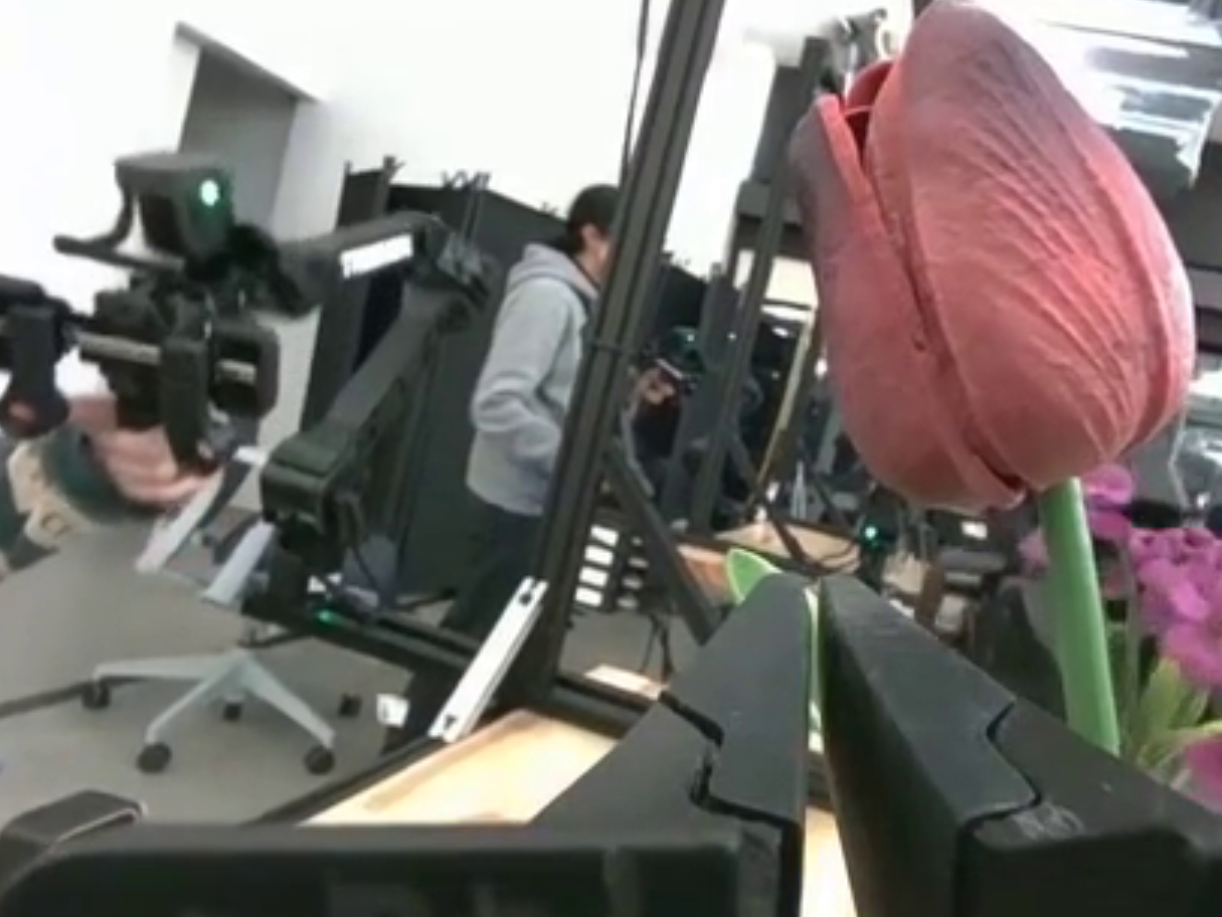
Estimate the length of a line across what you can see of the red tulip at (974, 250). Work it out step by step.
Actual size ≈ 4.2 cm
Opposite edges: (897, 59), (1067, 478)
Size in pixels = √((1067 - 897)² + (478 - 59)²) = 452 px
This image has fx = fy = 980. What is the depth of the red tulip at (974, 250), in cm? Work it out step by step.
Distance from the camera = focal length · actual size / size in pixels = 980 · 4.2 / 452 = 9.1 cm
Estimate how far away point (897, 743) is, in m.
0.069
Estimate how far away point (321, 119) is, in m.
4.118
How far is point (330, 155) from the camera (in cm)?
411.3
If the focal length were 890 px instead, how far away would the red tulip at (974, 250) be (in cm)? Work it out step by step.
Distance from the camera = focal length · actual size / size in pixels = 890 · 4.2 / 452 = 8.3 cm
